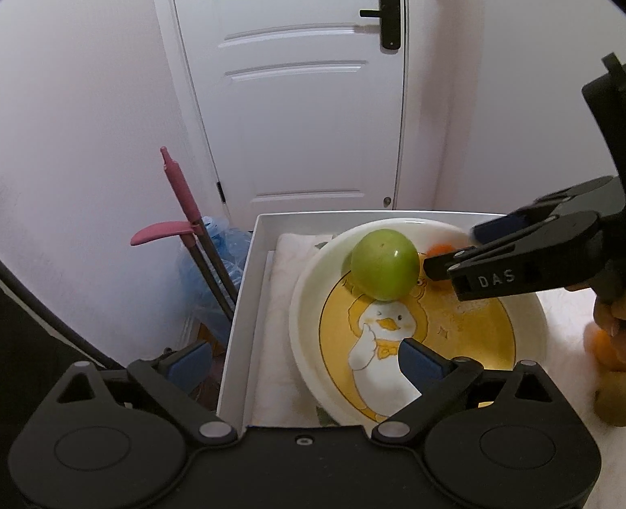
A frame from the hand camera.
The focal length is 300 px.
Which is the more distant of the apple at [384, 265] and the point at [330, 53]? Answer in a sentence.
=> The point at [330, 53] is farther.
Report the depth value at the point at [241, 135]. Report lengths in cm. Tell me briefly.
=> Estimated at 109.0 centimeters.
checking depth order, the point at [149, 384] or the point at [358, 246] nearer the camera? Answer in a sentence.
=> The point at [149, 384] sits closer.
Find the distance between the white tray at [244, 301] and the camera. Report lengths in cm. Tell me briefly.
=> Approximately 21.3 centimeters.
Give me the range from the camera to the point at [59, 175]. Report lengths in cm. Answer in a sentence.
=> It's 44.8 centimeters away.
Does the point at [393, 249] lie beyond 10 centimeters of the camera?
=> Yes
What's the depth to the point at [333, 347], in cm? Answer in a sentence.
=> The depth is 21.4 centimeters.
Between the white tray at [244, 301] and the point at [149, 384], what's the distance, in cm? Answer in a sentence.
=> The distance is about 13.9 centimeters.
